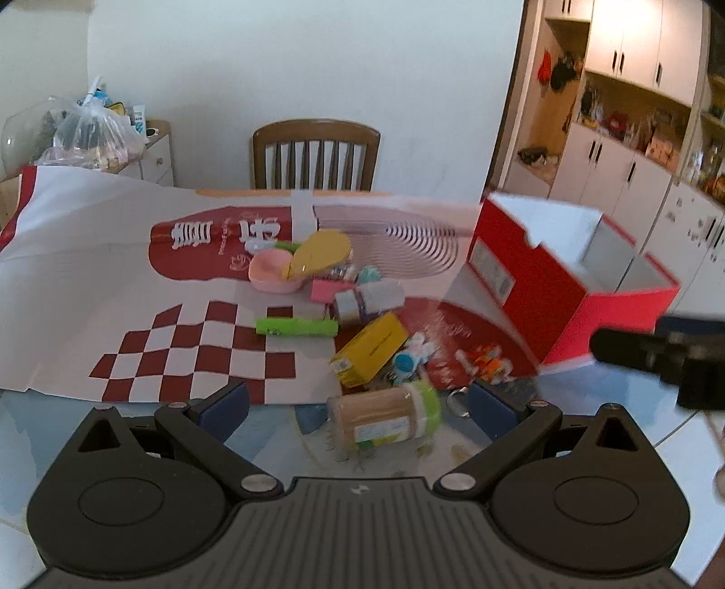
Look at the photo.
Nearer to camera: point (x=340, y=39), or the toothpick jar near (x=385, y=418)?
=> toothpick jar near (x=385, y=418)
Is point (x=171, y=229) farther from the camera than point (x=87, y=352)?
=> yes
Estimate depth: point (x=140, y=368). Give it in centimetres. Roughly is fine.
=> 27
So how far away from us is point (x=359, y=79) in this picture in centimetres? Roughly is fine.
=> 101
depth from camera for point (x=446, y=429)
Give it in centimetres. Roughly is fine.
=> 27
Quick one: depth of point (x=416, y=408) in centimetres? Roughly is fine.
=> 24
